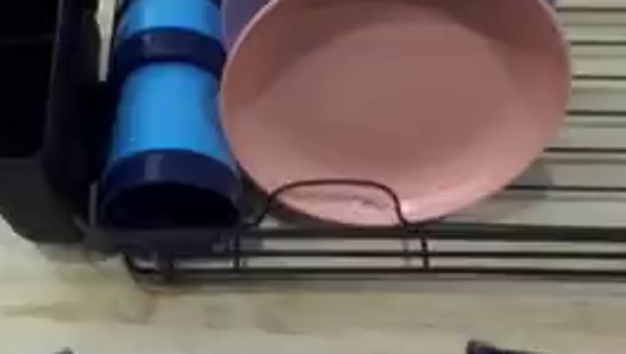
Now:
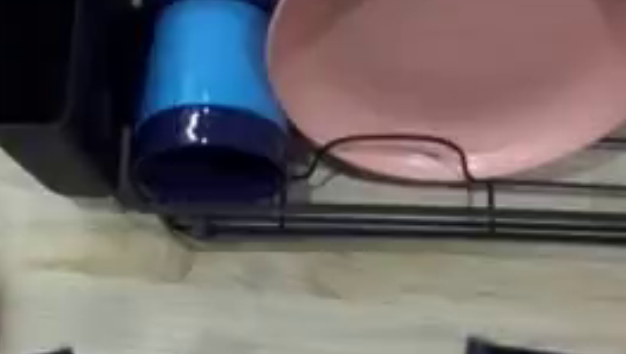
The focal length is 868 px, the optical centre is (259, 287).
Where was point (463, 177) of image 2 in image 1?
[398, 220]
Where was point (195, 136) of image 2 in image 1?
[159, 174]
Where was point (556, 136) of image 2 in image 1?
[475, 180]
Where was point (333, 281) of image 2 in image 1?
[285, 318]
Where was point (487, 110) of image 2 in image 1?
[414, 160]
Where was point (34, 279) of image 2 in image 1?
[5, 324]
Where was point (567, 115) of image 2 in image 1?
[484, 159]
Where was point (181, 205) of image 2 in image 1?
[145, 245]
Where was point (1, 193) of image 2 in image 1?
out of view
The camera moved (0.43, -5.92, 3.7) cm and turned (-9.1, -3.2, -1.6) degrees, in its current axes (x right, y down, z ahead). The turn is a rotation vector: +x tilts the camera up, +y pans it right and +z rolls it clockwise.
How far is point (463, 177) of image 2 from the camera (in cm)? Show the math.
In image 1: (398, 220)
Lens distortion: small
Corrected for the turn = (398, 220) rotated by (9.1, 3.2, 1.6) degrees = (456, 82)
Shift in y = 82 - 177 = -95 px
Pixels from centre = 82 - 287 = -205 px
Depth = (focal length * move down - pixels from centre * move ahead) / shift = (868 * (-5.92) - (-205) * 3.7) / (-95) = (-5138.56 - (-758.5)) / (-95) = -4380.06 / (-95) = 46.1 cm
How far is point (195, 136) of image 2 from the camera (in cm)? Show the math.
In image 1: (159, 174)
Lens distortion: small
Corrected for the turn = (159, 174) rotated by (9.1, 3.2, 1.6) degrees = (211, 28)
Shift in y = 28 - 136 = -108 px
Pixels from centre = 28 - 287 = -259 px
Depth = (focal length * move down - pixels from centre * move ahead) / shift = (868 * (-5.92) - (-259) * 3.7) / (-108) = (-5138.56 - (-958.3)) / (-108) = -4180.26 / (-108) = 38.7 cm
